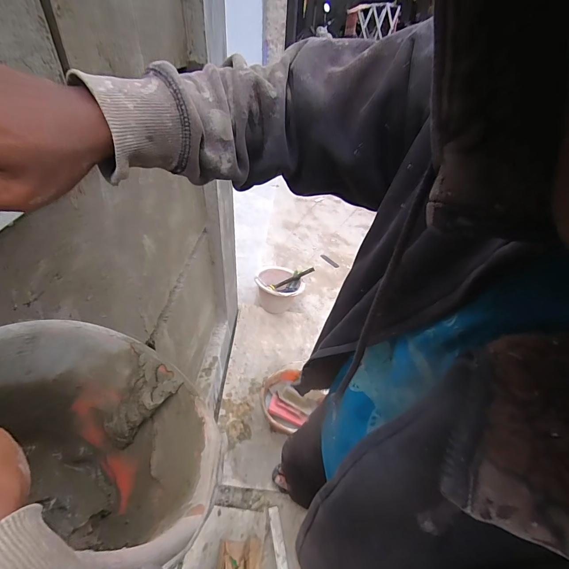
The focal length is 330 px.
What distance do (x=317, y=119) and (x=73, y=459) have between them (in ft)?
1.496

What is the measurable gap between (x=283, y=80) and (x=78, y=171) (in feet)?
0.617

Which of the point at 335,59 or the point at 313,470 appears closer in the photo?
the point at 335,59

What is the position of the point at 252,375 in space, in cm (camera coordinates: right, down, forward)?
(-13.3, 37.8, 135.1)

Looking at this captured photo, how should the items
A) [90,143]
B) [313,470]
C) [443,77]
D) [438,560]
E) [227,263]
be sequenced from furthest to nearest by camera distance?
[227,263] → [313,470] → [90,143] → [438,560] → [443,77]

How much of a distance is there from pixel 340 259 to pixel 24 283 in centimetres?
175.1

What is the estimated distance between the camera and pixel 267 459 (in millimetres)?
1158

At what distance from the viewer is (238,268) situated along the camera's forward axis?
1.733 m

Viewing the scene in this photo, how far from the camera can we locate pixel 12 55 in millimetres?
320

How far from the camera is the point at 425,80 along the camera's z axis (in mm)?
246

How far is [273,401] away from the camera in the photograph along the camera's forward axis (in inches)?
46.27

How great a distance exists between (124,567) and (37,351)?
21.3 centimetres

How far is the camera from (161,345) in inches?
30.80

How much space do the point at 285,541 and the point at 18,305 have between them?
3.422 feet

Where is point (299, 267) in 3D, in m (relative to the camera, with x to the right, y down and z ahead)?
(0.089, -0.102, 1.914)

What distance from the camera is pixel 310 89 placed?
0.976 ft

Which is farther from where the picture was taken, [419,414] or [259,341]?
[259,341]

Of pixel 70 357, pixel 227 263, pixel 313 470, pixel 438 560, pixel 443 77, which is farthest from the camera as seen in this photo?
pixel 227 263

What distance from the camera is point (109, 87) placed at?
0.221 m

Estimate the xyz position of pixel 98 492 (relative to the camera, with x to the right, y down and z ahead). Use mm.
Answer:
(-210, 236, 370)

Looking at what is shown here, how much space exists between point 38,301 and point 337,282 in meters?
1.530

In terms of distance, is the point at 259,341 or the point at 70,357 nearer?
the point at 70,357

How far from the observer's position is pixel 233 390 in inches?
50.40
